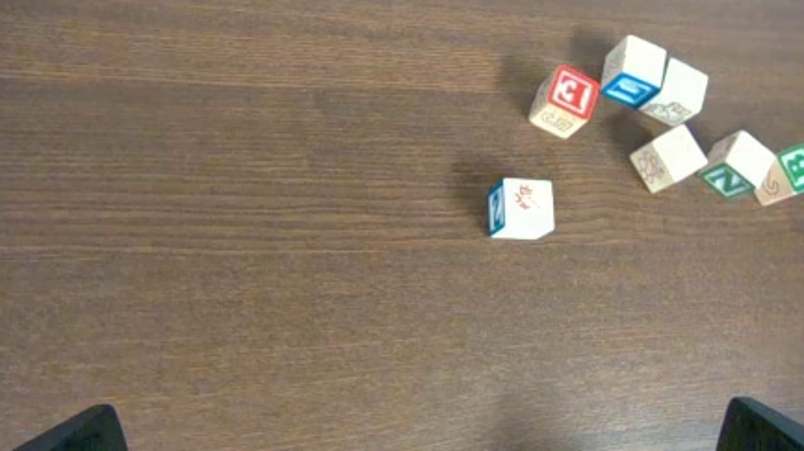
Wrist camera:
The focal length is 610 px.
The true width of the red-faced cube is 3.6 cm.
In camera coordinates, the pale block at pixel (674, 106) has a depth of 40.9 cm.
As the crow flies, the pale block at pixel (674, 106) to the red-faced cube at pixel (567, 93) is 8.4 cm.
